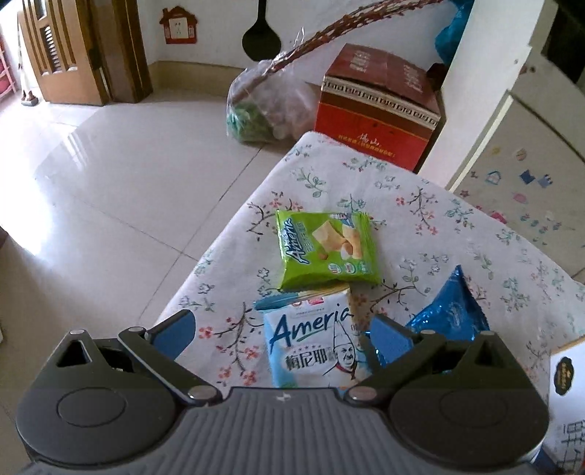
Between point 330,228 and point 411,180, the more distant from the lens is point 411,180.
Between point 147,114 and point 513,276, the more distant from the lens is point 147,114.
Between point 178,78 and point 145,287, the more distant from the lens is point 178,78.
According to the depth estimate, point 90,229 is 52.5 centimetres from the camera.
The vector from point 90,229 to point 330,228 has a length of 58.7 centimetres.
